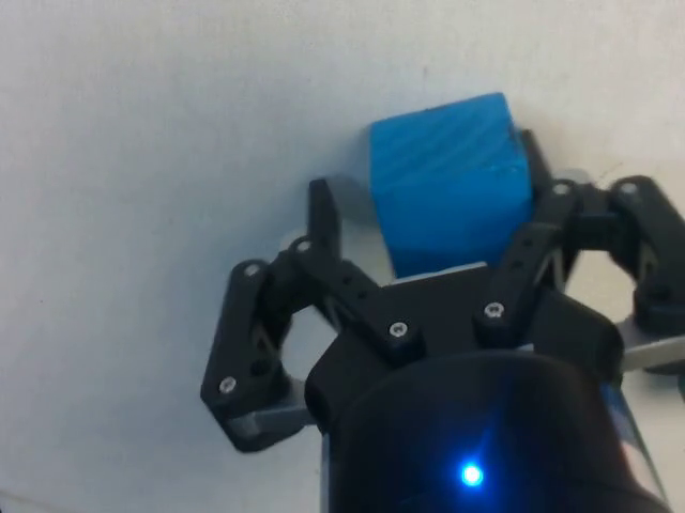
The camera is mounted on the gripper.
Q1. From the camera, how far is point 106,477 (millimeters)?
A1. 409 millimeters.

Q2. How far is point 414,344 from me, looking through this camera (millimeters)?
A2. 140 millimeters.

Q3. Compared to point 401,342, how much farther from the lens is point 186,410 (millimeters)?
A3. 225 millimeters.

Q4. Give me the depth of point 341,179. Use millimeters.
A4. 264 millimeters.

